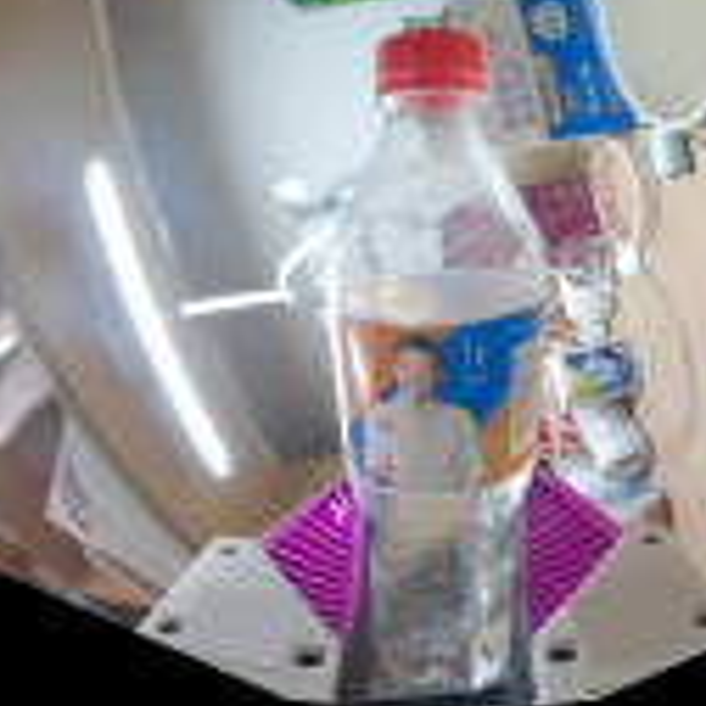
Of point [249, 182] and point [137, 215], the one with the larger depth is point [249, 182].
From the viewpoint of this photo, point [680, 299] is 0.307m away.
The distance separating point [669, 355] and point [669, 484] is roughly 0.137m.
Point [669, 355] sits 0.342m from the camera.
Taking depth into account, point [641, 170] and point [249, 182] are 0.475m apart.
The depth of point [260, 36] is 0.493m.
